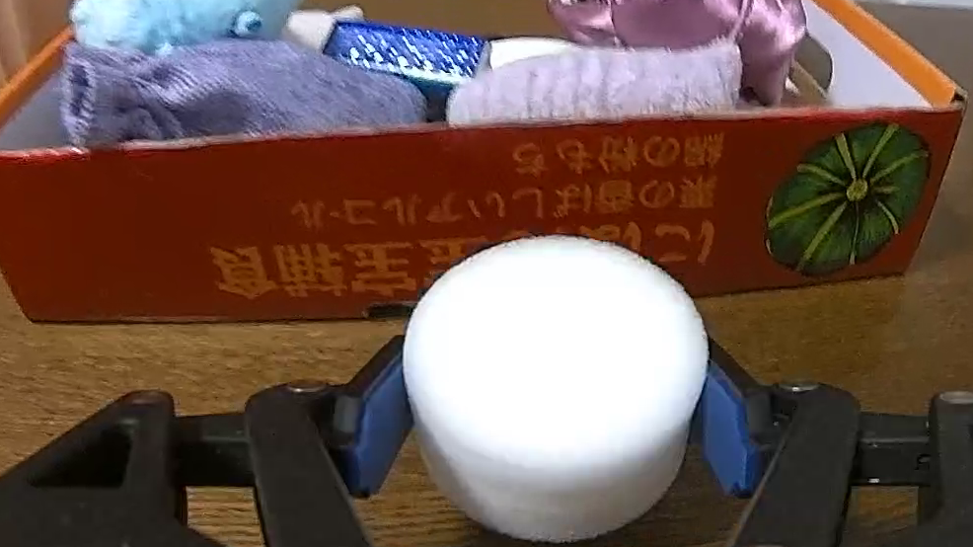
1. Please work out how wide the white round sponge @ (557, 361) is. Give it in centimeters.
5.0cm wide.
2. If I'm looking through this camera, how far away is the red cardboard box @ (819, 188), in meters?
Maybe 0.220m.
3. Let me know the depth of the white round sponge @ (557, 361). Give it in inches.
That's 4.8in.
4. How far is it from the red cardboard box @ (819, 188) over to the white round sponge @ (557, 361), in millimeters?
roughly 131mm
